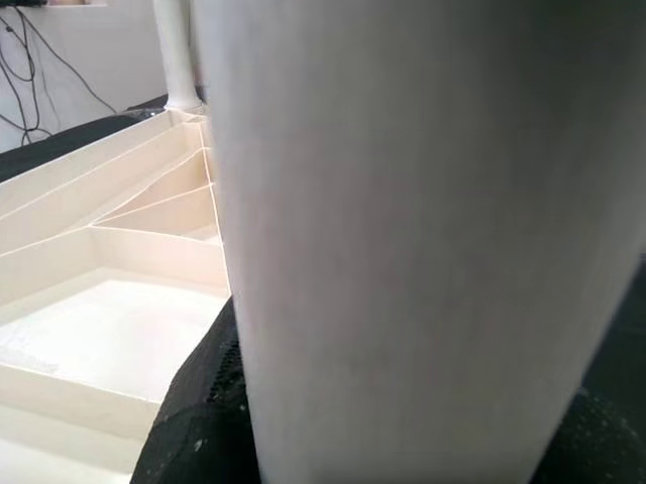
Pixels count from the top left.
point column 126, row 171 depth from viewpoint ... 0.369 m
range point column 401, row 71 to point column 57, row 446 ... 0.179 m
point-to-point distance point column 375, row 170–point column 45, row 335 ... 0.232 m
measured depth of point column 401, row 71 ... 0.041 m
